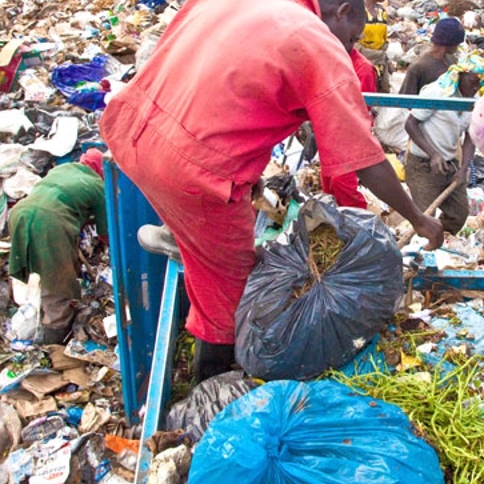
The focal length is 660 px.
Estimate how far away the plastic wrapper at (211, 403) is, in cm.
212.1
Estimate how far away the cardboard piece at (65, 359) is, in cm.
402.7
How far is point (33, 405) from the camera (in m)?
3.713
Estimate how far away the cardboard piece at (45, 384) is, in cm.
385.7
